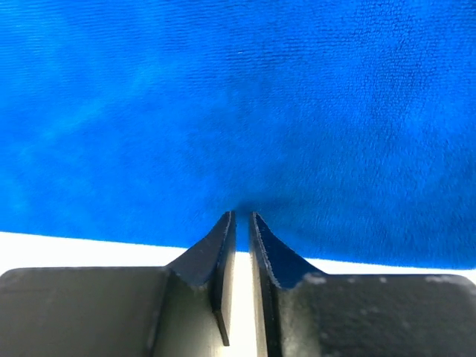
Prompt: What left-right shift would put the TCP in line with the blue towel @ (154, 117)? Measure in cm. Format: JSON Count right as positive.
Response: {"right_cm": -4.0}

